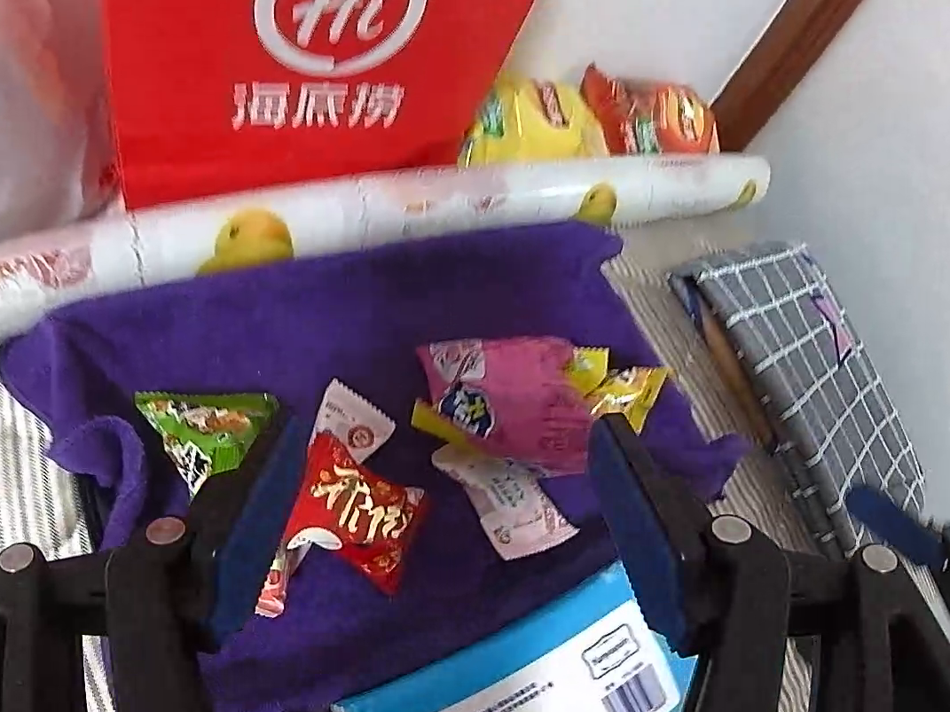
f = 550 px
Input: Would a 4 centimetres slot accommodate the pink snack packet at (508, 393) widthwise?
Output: No
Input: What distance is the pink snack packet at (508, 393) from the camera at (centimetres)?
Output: 23.6 centimetres
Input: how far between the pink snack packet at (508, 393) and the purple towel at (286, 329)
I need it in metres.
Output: 0.126 metres
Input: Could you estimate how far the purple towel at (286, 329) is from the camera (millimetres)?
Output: 285 millimetres
